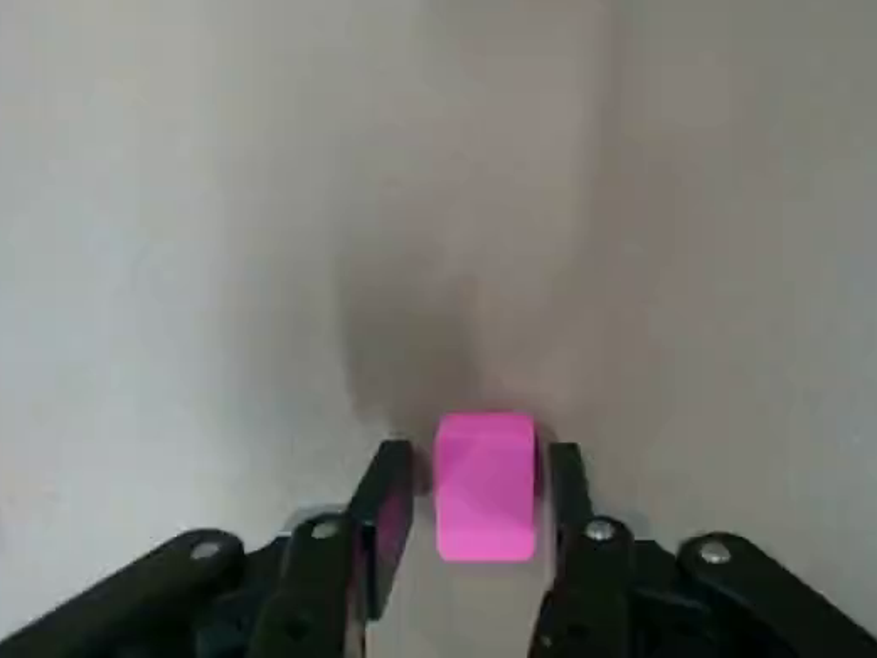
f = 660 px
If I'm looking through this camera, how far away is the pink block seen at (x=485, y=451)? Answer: About 15.0cm from the camera.
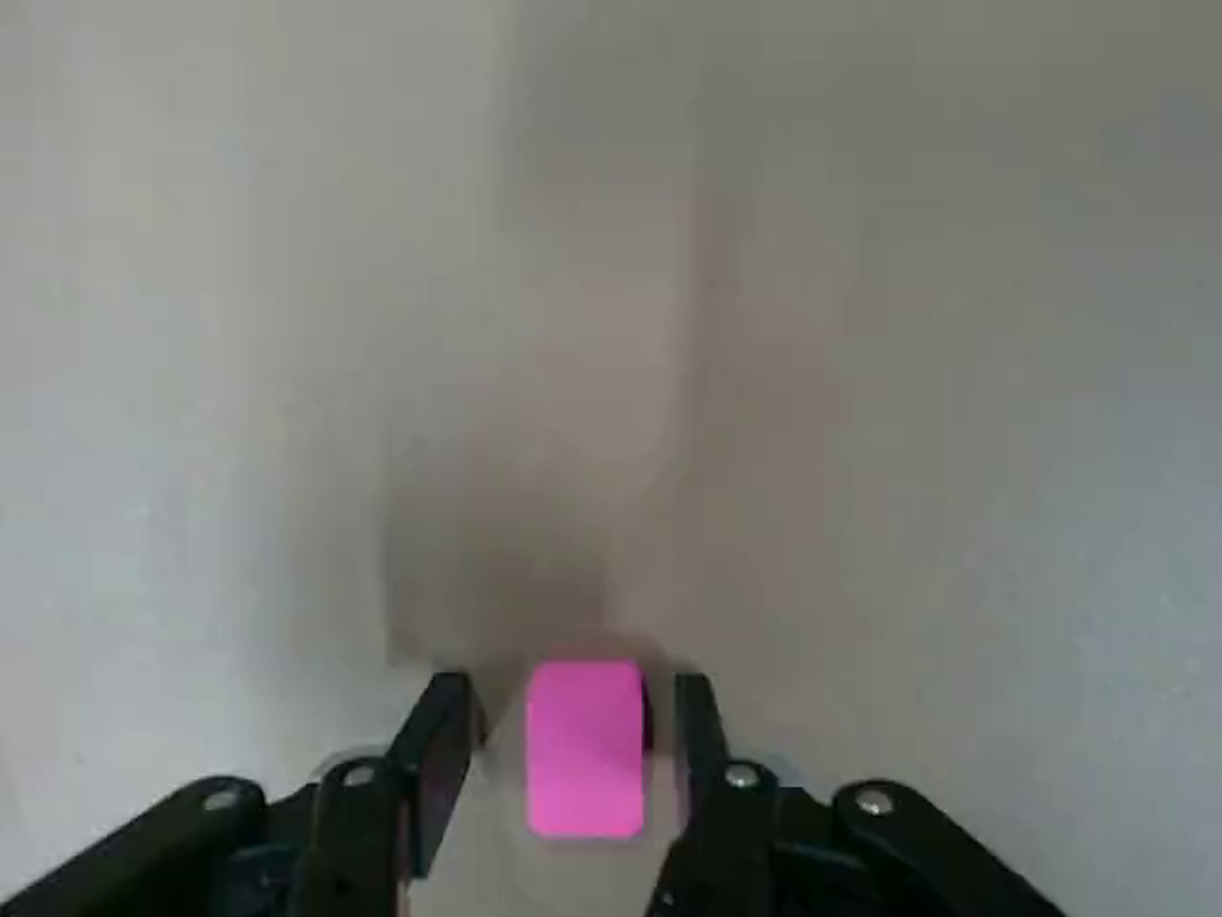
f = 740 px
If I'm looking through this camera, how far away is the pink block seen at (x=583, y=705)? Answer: About 14.5cm from the camera.
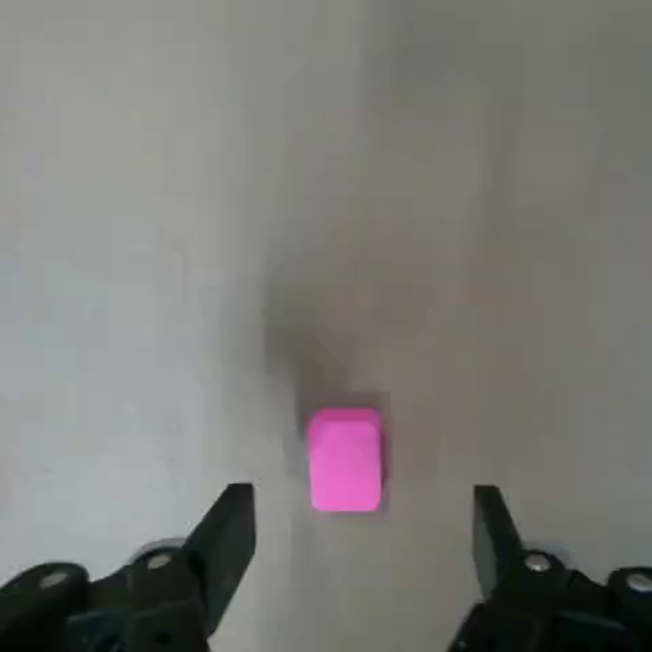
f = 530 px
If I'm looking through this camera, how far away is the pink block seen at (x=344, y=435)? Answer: About 17.4cm from the camera.
